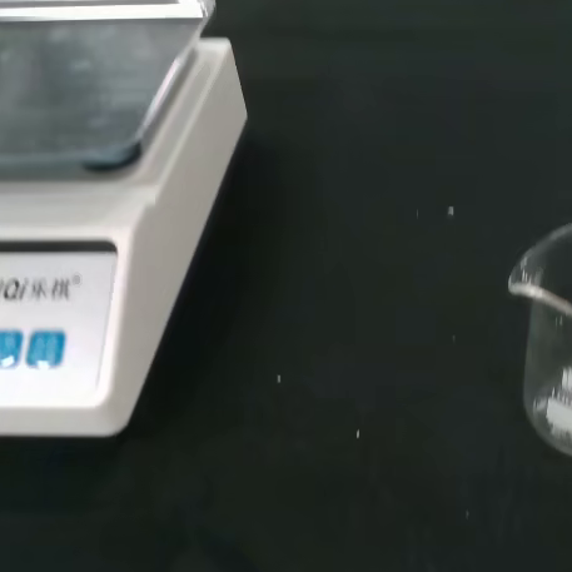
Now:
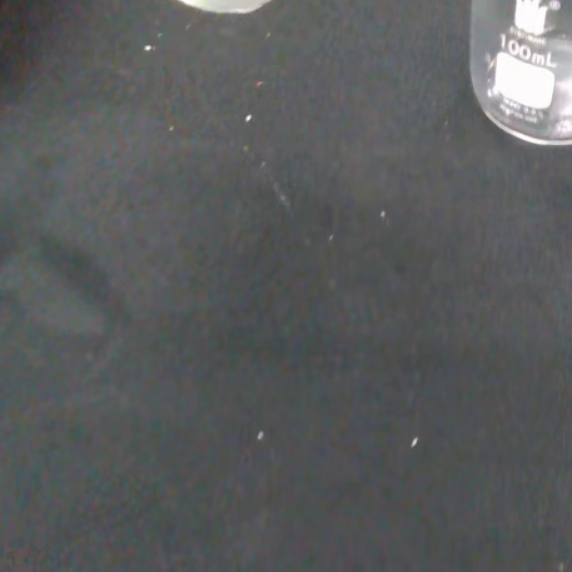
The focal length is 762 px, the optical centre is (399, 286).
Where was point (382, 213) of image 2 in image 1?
[467, 513]
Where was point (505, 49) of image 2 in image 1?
[554, 398]
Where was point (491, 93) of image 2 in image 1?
[542, 419]
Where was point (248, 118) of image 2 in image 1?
[358, 434]
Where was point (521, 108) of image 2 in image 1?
[566, 434]
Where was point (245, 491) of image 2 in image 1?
out of view
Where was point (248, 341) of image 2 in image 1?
out of view
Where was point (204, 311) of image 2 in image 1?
out of view
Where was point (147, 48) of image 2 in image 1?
[279, 380]
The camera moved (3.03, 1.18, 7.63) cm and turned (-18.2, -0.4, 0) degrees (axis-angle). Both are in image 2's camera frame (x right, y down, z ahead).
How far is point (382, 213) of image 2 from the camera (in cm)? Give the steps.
Same point in image 1: (467, 513)
Lens distortion: small
Without the rotation = (467, 513) rotated by (18.2, 0.4, 0) degrees = (469, 265)
Parallax in x = 469 − 382 = 87 px
Pixels from centre = 469 − 399 = 70 px
Depth = (focal length × move right − pixels from centre × move ahead) ÷ parallax = (762 × 3.03 − 70 × 7.63) ÷ 87 = (2308.86 − 534.1) ÷ 87 = 1774.76 ÷ 87 = 20.4 cm
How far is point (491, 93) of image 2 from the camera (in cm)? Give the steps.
Same point in image 1: (542, 419)
Lens distortion: small
Without the rotation = (542, 419) rotated by (18.2, 0.4, 0) degrees = (547, 175)
Parallax in y = 175 − 93 = 82 px
Pixels from centre = 175 − 286 = -111 px
Depth = (focal length × move down − pixels from centre × move ahead) ÷ parallax = (762 × 1.18 − (-111) × 7.63) ÷ 82 = (899.16 − (-846.93)) ÷ 82 = 1746.09 ÷ 82 = 21.3 cm
